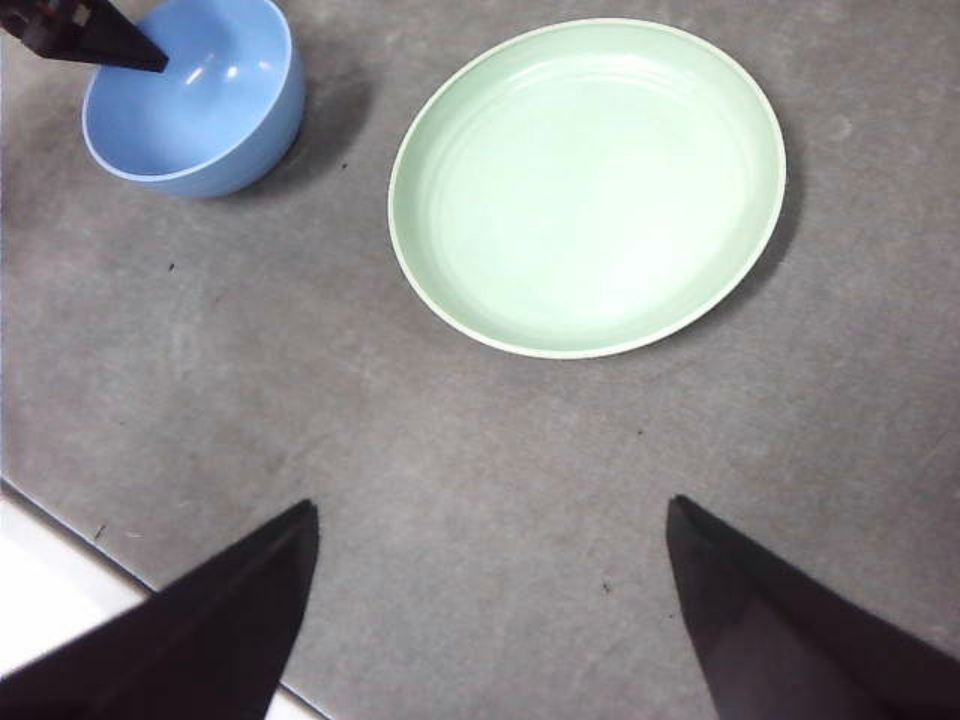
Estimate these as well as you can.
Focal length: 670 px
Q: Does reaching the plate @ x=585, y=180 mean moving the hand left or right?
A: right
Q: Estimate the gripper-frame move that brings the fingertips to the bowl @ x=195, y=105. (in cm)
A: left by 19.6 centimeters, up by 6.5 centimeters, forward by 37.7 centimeters
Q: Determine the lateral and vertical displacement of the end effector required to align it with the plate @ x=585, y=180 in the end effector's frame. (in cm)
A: right by 5.1 centimeters, up by 2.9 centimeters
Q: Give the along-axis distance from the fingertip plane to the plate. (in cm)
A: 27.4 centimeters
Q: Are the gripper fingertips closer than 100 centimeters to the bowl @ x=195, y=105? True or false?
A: true
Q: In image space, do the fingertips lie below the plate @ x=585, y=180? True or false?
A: true
